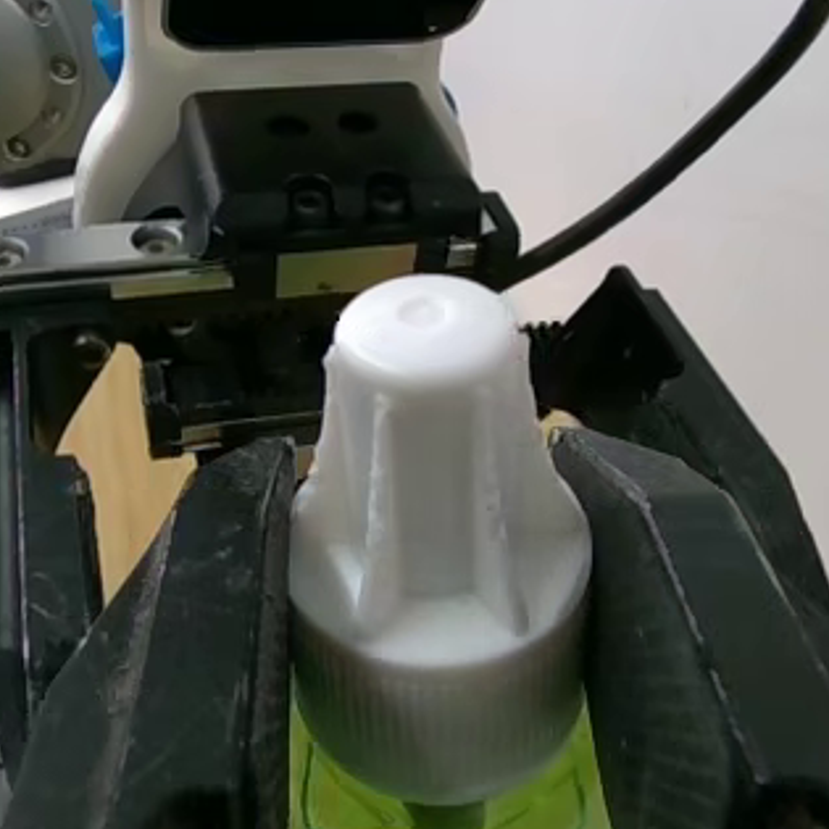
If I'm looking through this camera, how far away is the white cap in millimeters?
Its depth is about 78 millimeters.
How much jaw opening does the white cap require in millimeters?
The white cap: about 24 millimeters.
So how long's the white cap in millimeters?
Around 43 millimeters long.
